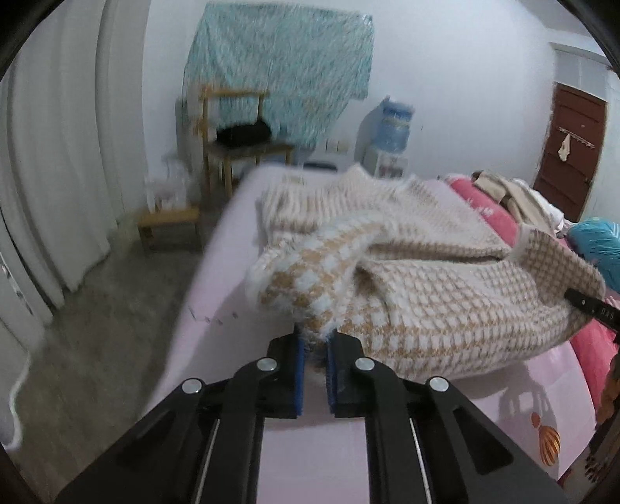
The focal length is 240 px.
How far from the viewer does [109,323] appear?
0.65 metres

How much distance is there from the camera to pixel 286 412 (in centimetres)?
6.4

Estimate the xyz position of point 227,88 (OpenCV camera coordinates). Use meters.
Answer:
(-0.569, -1.144, 1.316)

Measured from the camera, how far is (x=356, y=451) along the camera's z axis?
5.02 inches

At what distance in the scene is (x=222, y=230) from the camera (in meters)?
0.37

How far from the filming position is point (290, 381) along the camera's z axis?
7.5cm

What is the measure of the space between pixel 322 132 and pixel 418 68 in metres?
0.93

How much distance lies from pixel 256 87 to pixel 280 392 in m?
1.79

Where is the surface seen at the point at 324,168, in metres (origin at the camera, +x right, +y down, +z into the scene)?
(0.092, -0.550, 1.518)

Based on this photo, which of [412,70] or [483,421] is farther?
[412,70]

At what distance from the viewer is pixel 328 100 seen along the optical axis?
146.5 centimetres

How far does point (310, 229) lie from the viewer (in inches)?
12.59

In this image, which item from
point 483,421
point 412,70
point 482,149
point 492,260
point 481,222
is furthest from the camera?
point 482,149

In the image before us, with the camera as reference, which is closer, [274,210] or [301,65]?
[274,210]

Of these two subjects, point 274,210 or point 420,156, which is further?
point 420,156

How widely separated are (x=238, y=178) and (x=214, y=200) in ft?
1.08

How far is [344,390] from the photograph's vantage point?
7.0 cm

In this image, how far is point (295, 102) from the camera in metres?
1.46

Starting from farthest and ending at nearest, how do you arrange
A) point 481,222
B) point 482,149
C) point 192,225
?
point 482,149
point 192,225
point 481,222

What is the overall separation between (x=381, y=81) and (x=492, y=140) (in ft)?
3.90

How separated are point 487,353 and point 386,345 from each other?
0.303ft

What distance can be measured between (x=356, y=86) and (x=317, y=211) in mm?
1572

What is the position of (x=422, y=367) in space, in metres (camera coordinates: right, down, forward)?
(0.075, 0.075, 0.132)
